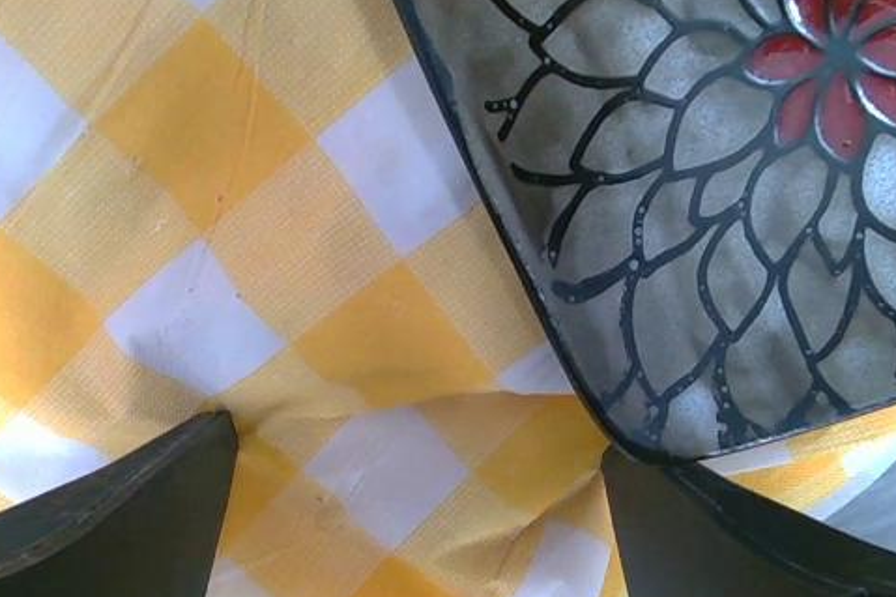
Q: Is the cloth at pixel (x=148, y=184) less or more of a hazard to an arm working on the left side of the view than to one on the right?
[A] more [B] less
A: A
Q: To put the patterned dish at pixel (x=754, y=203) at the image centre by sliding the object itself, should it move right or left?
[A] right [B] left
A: B
